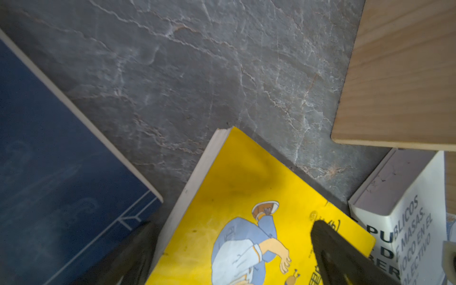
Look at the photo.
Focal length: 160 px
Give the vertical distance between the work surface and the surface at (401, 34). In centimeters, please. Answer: 4 cm.
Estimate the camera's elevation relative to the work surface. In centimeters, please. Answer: 11 cm.
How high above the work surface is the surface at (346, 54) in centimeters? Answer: 0 cm.
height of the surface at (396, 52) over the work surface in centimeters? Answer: 4 cm.
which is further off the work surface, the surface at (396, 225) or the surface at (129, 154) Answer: The surface at (396, 225).
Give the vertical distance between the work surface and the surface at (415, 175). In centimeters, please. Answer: 4 cm.
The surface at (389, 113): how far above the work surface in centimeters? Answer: 5 cm.
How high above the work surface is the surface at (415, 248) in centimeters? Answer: 4 cm.
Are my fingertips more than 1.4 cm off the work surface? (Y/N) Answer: Y.
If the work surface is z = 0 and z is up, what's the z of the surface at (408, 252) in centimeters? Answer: 4 cm.
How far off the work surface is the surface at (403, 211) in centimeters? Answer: 4 cm.
